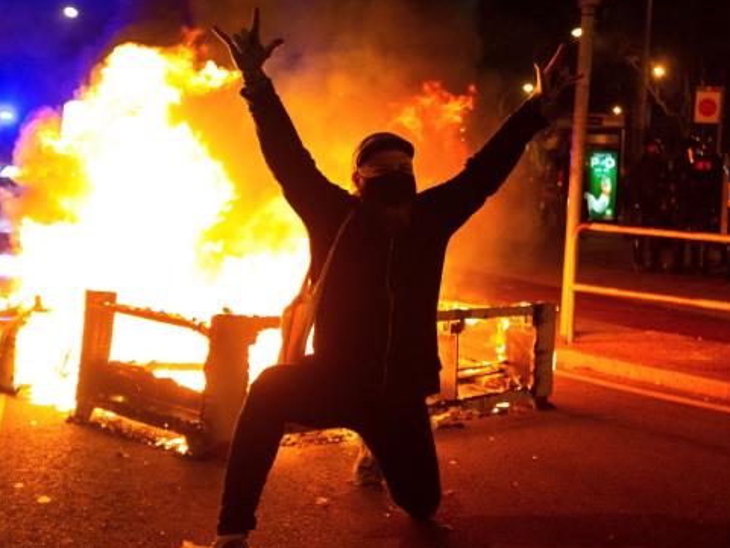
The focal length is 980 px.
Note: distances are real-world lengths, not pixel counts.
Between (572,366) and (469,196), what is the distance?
4.48 meters

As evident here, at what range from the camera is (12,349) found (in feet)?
21.6

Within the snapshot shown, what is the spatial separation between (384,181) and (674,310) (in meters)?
8.45

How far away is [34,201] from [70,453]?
674 centimetres

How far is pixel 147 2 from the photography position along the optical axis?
13349 millimetres

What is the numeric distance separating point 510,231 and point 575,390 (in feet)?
47.2

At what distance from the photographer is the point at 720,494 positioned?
5.09m

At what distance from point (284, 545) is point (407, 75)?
10.9m

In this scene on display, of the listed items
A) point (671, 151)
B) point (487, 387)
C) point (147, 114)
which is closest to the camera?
point (487, 387)

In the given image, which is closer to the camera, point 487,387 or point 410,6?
point 487,387

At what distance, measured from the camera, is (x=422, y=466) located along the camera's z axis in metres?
4.20

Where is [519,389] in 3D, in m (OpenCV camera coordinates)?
(1.07, 0.80, 6.77)

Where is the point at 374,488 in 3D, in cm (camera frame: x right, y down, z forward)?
(5, 109, 499)

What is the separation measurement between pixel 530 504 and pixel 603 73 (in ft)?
116

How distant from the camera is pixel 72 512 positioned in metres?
4.48

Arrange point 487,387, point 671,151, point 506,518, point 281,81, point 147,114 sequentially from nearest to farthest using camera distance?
point 506,518
point 487,387
point 147,114
point 281,81
point 671,151

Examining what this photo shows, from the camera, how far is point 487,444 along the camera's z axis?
589 cm

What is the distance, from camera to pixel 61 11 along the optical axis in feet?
120

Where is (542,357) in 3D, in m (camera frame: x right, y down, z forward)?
(1.24, 0.58, 6.78)

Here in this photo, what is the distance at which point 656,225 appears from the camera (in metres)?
15.8

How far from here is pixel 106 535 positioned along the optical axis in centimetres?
424

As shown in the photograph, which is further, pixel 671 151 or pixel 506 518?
pixel 671 151

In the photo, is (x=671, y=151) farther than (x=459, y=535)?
Yes
